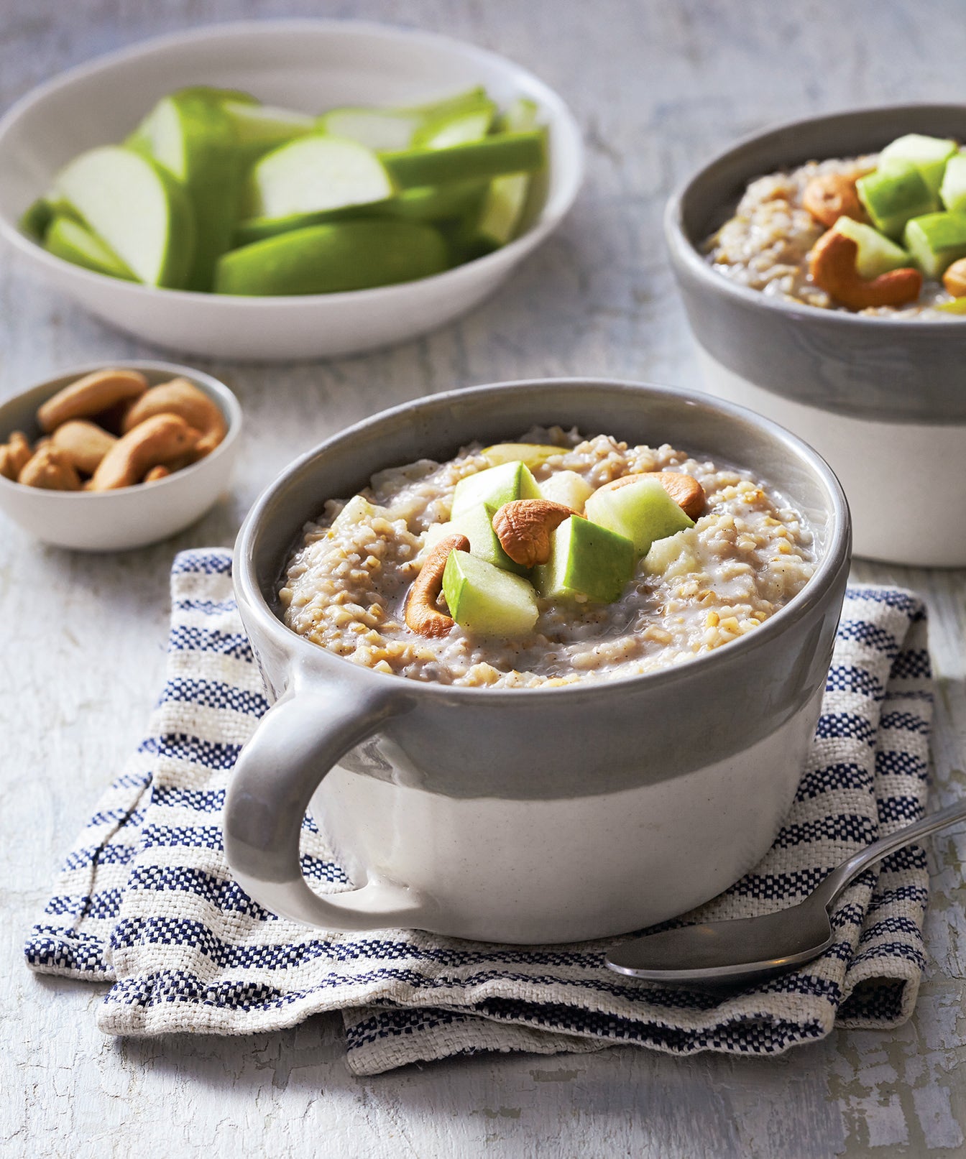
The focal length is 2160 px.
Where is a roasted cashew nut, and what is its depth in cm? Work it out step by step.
Pixel: (144, 451)
Opposite edges: (90, 485), (187, 425)
Span in pixels = sqrt((187 - 90)^2 + (485 - 425)^2) = 114 px
Actual span: about 2.9 cm
Distance = focal length * actual span / span in pixels = 2160 * 2.9 / 114 = 54.9 cm
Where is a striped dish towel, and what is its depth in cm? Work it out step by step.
Pixel: (478, 989)
Opposite edges: (54, 898), (923, 871)
Span in pixels = sqrt((923 - 54)^2 + (898 - 871)^2) = 869 px
Actual span: about 16.7 cm
Distance = focal length * actual span / span in pixels = 2160 * 16.7 / 869 = 41.5 cm
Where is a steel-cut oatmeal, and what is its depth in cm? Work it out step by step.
Pixel: (566, 631)
Opposite edges: (283, 590), (812, 562)
Span in pixels = sqrt((812 - 283)^2 + (590 - 562)^2) = 530 px
Actual span: about 10.1 cm
Distance = focal length * actual span / span in pixels = 2160 * 10.1 / 530 = 41.2 cm
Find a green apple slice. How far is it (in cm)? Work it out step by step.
Pixel: (333, 259)
Opposite edges: (215, 275), (444, 245)
Span in pixels = sqrt((444 - 215)^2 + (275 - 245)^2) = 231 px
Actual span: about 6.8 cm
Distance = focal length * actual span / span in pixels = 2160 * 6.8 / 231 = 63.6 cm
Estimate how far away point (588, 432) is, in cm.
46.5
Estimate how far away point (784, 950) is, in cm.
39.4
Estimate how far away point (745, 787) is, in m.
0.395
